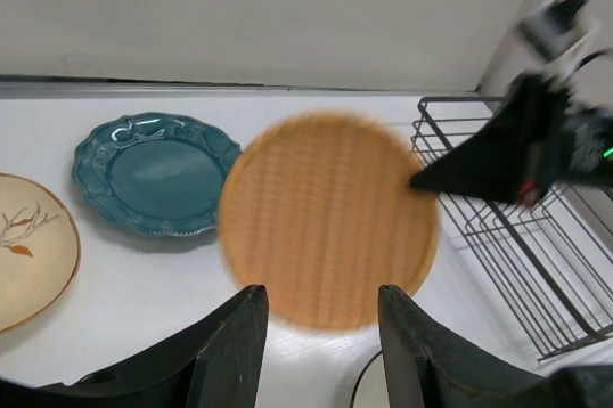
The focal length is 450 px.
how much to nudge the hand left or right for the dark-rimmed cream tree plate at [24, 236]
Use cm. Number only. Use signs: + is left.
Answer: +30.4
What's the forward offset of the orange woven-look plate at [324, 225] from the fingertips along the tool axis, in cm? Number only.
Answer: 15.7
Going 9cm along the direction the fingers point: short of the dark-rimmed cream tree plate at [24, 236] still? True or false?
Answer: true
